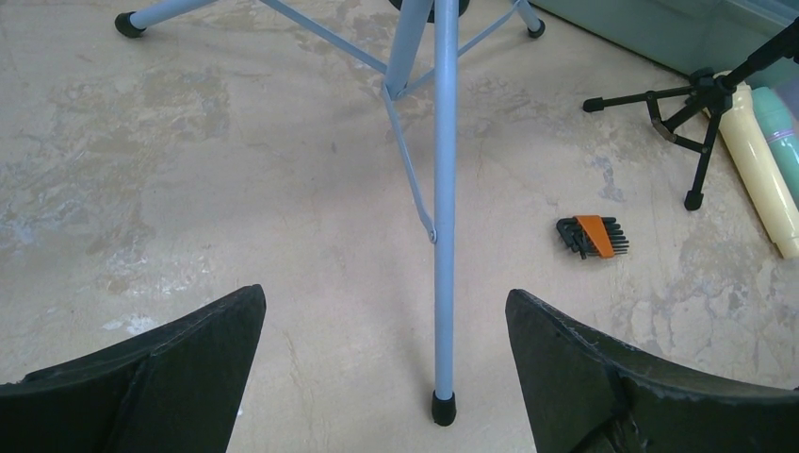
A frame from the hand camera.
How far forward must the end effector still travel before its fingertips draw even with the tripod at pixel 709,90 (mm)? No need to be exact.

295

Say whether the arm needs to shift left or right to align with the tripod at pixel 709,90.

right

